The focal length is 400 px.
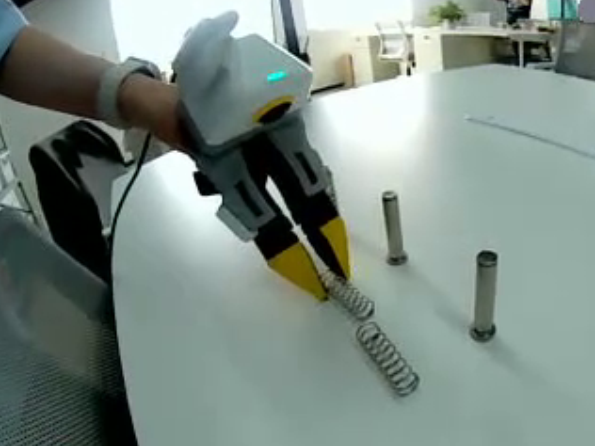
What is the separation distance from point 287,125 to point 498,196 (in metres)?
0.228

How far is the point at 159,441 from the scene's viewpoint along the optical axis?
0.213 m

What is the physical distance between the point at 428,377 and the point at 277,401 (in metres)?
0.090

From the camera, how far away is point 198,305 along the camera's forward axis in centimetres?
32.6

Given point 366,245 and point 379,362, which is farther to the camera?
point 366,245

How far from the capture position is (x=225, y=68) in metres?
0.213

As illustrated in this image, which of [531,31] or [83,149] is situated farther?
[531,31]

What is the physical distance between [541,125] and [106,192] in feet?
4.135

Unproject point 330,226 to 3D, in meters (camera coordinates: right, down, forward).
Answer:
(0.024, 0.003, 0.290)

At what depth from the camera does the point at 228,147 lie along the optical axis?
0.866 ft

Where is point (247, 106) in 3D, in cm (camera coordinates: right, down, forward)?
(-3.0, -6.6, 22.0)

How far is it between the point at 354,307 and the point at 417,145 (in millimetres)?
341

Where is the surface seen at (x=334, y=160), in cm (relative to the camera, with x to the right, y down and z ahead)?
(4.8, -8.6, 54.8)

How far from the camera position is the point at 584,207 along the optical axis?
32.0 cm

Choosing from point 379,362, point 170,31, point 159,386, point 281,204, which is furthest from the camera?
point 170,31

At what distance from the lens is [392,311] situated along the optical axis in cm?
26.2

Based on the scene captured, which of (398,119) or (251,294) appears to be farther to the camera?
(398,119)

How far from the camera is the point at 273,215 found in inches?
10.77

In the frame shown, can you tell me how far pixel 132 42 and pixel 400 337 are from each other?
4.635 meters

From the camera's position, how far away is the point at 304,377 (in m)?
0.231

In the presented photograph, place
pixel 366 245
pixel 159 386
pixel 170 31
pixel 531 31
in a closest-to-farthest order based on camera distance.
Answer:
pixel 159 386, pixel 366 245, pixel 531 31, pixel 170 31

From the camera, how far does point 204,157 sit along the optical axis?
263mm

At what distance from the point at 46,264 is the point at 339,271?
30.1 cm
